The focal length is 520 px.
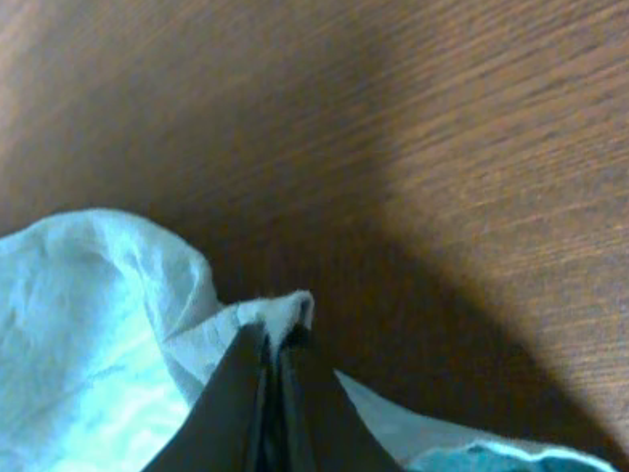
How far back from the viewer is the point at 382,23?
187 millimetres

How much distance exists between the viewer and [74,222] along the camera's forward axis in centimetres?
25.0

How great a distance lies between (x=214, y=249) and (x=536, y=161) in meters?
0.13

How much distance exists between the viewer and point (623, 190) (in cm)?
15.8

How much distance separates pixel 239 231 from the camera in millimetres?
222

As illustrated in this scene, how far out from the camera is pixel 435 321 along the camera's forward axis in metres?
0.18

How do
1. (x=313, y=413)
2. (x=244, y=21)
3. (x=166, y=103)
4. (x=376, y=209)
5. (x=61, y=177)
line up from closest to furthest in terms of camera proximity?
1. (x=313, y=413)
2. (x=376, y=209)
3. (x=244, y=21)
4. (x=166, y=103)
5. (x=61, y=177)

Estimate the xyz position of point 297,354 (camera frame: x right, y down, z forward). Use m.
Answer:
(-0.003, 0.018, 0.082)

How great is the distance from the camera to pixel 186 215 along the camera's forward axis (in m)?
0.23

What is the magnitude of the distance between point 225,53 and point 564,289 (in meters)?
0.16

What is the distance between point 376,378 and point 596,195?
0.10 meters

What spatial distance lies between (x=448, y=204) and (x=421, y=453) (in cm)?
8.1

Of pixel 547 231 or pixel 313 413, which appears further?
pixel 547 231

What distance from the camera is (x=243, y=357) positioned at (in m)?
0.08

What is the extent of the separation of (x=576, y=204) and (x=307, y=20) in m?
0.12

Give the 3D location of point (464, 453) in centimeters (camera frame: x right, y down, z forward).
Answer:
(4.7, 6.8, 16.8)

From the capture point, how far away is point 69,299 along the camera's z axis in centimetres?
25.3

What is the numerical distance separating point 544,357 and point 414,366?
0.04 meters

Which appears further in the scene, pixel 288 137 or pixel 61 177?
pixel 61 177

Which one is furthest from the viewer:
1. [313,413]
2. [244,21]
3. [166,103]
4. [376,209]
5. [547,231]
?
[166,103]

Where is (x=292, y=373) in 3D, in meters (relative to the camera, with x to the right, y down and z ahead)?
(-0.003, 0.020, 0.075)

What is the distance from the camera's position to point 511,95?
0.17 meters

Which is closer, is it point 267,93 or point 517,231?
point 517,231
